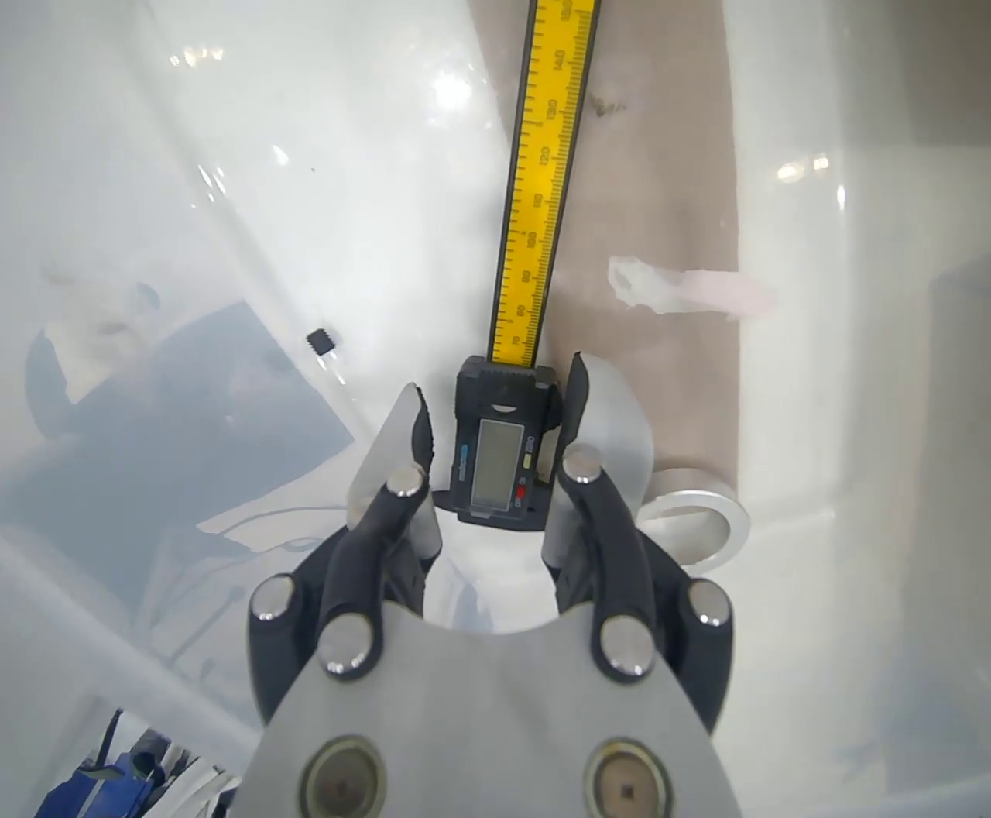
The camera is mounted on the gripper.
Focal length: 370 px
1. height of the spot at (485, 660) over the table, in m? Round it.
around 0.09 meters
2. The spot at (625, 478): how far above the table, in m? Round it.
around 0.04 meters
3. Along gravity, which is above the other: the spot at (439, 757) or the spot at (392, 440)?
the spot at (439, 757)
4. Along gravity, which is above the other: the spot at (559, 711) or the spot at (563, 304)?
the spot at (559, 711)
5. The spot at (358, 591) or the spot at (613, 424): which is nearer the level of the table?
the spot at (613, 424)
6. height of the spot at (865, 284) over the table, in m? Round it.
around 0.00 meters
